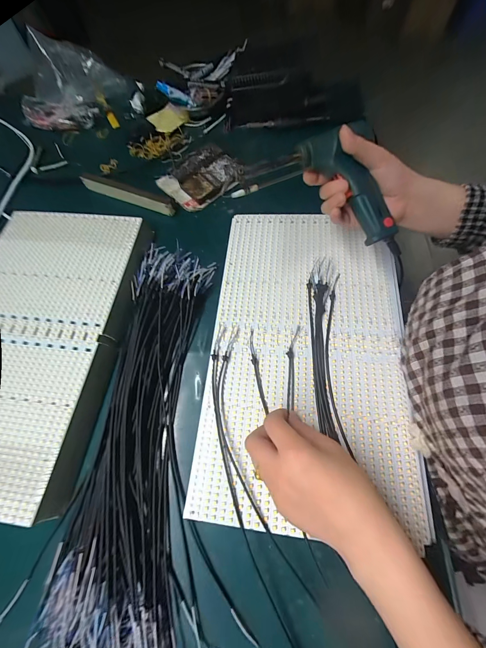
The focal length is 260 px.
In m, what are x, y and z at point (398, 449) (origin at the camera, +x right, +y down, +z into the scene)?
(0.168, 0.136, 0.286)

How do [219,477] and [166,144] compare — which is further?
[166,144]

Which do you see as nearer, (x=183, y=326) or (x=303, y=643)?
(x=303, y=643)

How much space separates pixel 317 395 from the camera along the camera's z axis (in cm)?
31.7

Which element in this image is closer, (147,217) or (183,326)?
(183,326)

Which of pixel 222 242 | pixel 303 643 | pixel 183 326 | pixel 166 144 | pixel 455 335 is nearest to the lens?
pixel 455 335

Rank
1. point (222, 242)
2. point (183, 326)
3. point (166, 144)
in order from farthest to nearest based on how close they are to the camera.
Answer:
1. point (166, 144)
2. point (222, 242)
3. point (183, 326)

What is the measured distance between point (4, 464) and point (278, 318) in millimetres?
359

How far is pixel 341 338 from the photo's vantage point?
0.343 metres

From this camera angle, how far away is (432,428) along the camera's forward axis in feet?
0.765

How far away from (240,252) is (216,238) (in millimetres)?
70

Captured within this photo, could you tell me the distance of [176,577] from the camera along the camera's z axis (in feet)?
0.893

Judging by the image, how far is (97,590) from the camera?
260mm

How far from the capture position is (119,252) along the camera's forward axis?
411 mm

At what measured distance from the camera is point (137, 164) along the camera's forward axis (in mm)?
550

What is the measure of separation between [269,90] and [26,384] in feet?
2.080

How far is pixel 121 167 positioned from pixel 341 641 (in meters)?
0.762

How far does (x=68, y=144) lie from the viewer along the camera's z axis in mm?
565

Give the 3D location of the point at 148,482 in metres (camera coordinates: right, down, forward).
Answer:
(-0.109, 0.184, 0.306)

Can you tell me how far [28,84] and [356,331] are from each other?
32.69 inches

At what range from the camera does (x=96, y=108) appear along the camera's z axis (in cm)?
58.5

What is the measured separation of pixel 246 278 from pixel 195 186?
23.5cm

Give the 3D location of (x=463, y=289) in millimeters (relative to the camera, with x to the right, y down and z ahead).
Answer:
(184, -29, 220)
